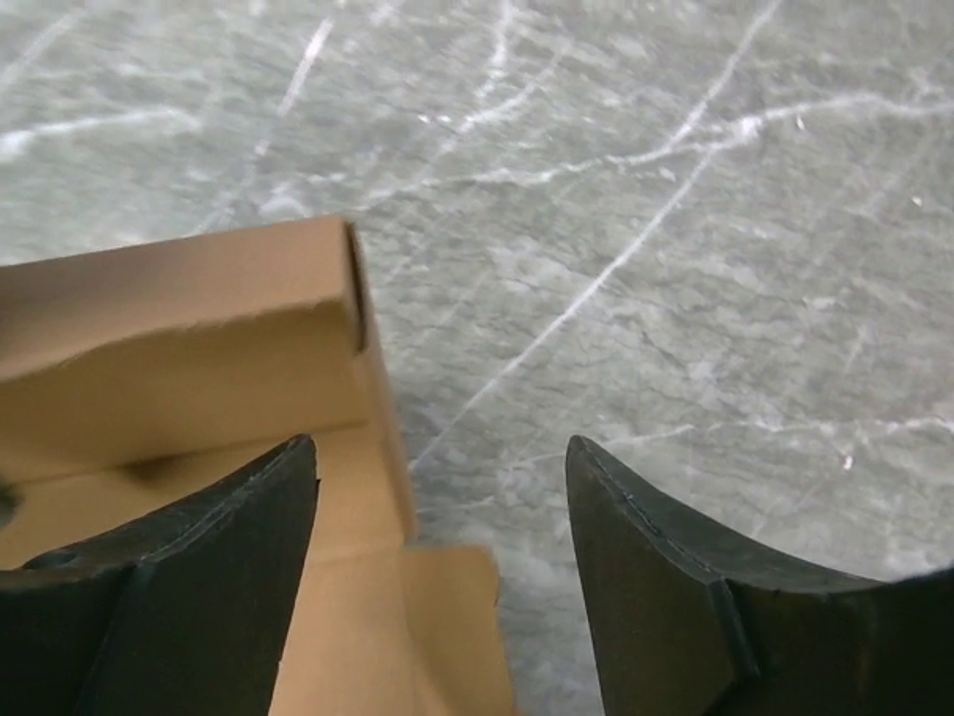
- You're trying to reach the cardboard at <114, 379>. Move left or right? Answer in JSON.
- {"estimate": "left"}
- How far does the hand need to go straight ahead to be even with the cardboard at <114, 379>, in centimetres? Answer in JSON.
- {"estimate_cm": 0.6}
